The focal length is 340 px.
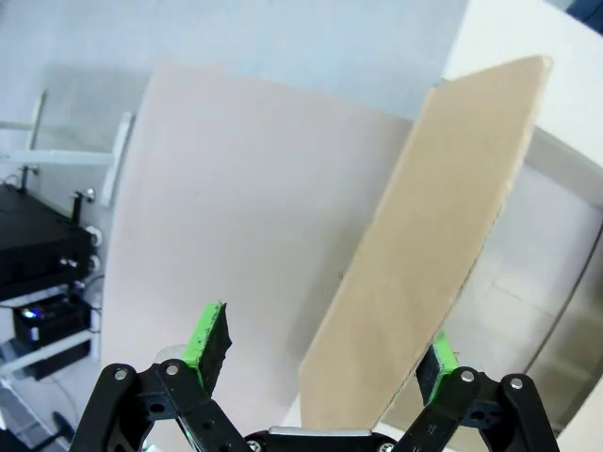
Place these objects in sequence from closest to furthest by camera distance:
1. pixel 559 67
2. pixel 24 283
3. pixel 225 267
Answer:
pixel 559 67
pixel 225 267
pixel 24 283

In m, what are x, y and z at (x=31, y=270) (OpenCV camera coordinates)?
(-1.160, 0.172, 1.139)

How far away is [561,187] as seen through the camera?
26.9 cm

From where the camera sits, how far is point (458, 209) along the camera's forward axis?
0.12 m

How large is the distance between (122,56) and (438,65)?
149.3cm

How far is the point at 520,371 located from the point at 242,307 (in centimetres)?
32.6

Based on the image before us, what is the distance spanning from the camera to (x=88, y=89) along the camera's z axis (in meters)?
1.53

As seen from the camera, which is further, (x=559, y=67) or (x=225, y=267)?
(x=225, y=267)

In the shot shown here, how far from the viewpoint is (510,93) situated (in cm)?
10.8

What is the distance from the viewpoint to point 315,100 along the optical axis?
33.6 cm

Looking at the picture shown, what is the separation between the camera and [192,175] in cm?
38.7

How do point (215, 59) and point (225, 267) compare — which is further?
point (215, 59)

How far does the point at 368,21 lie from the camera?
109.1 cm

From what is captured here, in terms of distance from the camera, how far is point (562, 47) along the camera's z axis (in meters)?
0.18

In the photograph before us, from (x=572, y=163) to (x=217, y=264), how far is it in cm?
37.1

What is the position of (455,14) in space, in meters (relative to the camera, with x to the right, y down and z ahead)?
(0.564, -0.793, 0.988)

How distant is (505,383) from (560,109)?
0.21 m

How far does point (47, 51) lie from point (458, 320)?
267.1cm

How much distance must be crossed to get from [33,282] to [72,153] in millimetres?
592

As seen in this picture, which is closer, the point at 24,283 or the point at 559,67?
the point at 559,67

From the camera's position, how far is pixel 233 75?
1.176 ft

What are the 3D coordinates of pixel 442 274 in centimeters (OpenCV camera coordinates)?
(5.3, 1.6, 12.0)

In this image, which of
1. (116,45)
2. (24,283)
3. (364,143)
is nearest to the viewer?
(364,143)
